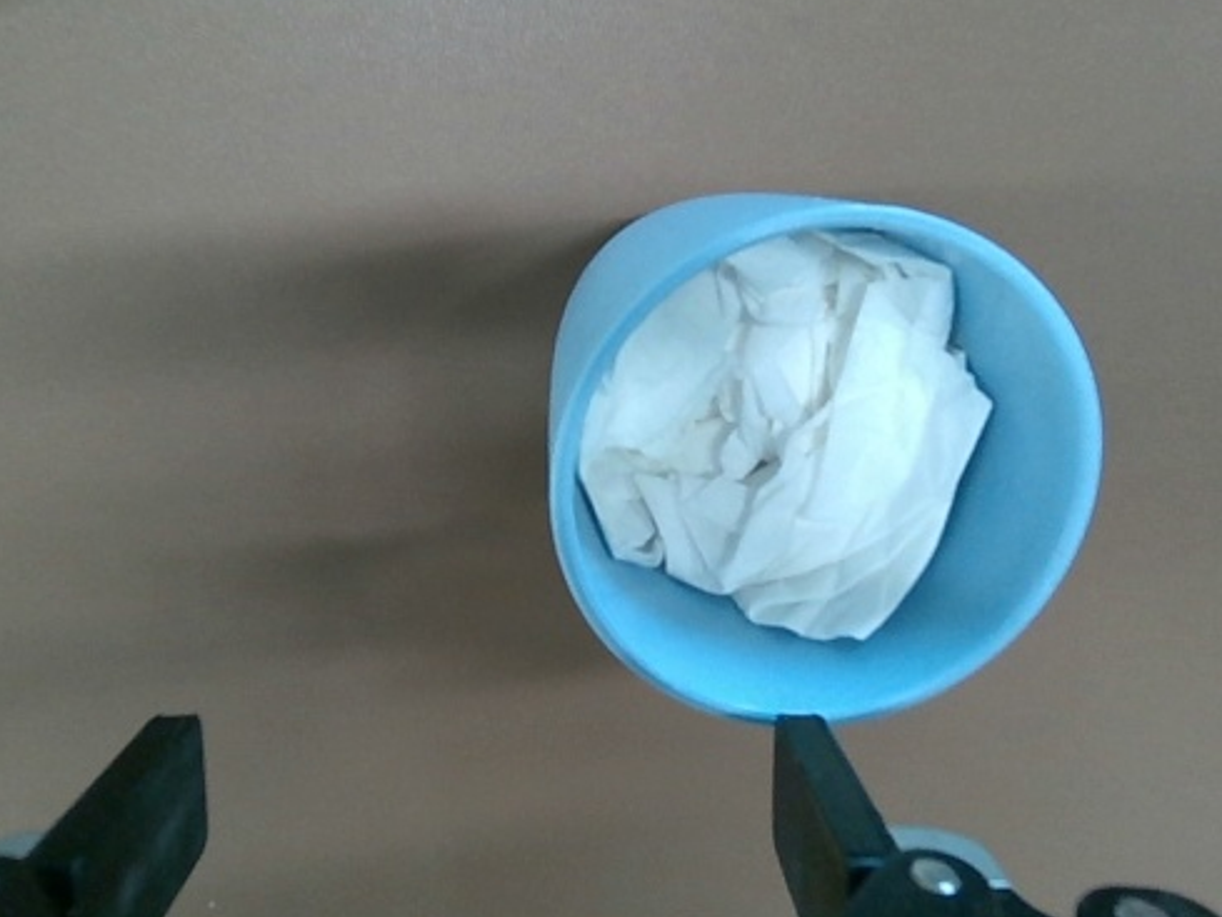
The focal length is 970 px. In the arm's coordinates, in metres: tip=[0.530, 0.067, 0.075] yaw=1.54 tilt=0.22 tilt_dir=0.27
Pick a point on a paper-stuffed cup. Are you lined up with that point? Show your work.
Paper-stuffed cup: at (1025, 498)
Spot straight below the gripper: (489, 520)
Error right in the picture ≈ 0.086 m
Error up in the picture ≈ 0.043 m
Picture right, in the arm's axes = (cos(yaw), sin(yaw)) = (cos(1.54), sin(1.54)) = (0.031, 1.000)
Picture up, in the arm's axes = (-sin(yaw), cos(yaw)) = (-1.000, 0.031)
Move = error right × picture right + error up × picture up = 0.086 × (0.031, 1.000) + 0.043 × (-1.000, 0.031) = (-0.040, 0.087) m
Target = tip + move = (0.530, 0.067) + (-0.040, 0.087) = (0.490, 0.154) m
Distance to move = √((-0.040)² + 0.087²) = 0.096 m
Lined up (within 0.02 m)? 0.096 ≥ 0.02, so no
